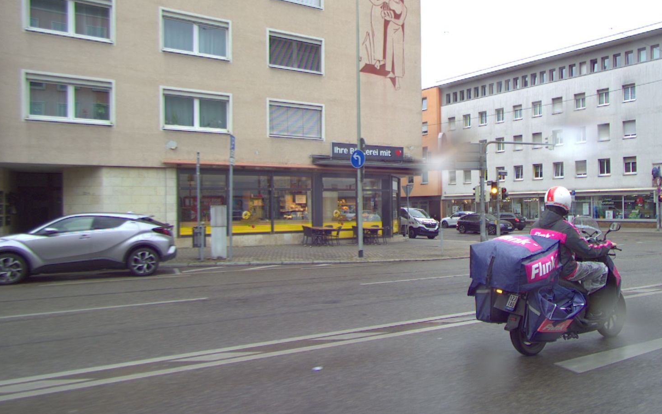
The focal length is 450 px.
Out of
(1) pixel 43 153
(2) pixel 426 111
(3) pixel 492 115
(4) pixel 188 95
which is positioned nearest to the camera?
(1) pixel 43 153

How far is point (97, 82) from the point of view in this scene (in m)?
16.2

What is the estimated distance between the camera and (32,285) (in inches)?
396

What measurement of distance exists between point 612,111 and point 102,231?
131ft

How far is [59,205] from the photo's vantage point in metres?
16.7

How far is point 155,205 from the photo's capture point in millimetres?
17007

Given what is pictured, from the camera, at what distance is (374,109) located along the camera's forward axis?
2106 cm

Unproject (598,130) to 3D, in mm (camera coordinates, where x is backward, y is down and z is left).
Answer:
(-37759, -6536, -23690)

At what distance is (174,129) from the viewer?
17.2m

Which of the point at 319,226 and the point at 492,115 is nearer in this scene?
the point at 319,226

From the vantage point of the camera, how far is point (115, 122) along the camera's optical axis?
1636cm

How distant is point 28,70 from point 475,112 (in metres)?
41.1

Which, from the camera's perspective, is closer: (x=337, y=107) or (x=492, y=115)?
(x=337, y=107)

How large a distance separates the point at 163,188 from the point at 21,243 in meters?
6.94

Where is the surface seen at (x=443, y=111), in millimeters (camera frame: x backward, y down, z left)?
(-50422, -10554, -12945)

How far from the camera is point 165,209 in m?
17.2

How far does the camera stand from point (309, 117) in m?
19.7

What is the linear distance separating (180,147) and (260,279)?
9.37 meters

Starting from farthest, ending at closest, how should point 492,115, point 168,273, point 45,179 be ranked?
1. point 492,115
2. point 45,179
3. point 168,273

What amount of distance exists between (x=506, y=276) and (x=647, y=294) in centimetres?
522

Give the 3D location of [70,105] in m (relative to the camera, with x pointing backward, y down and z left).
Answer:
(-16.02, -3.33, 8.89)

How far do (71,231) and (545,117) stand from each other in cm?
4120

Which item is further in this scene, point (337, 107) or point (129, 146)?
point (337, 107)
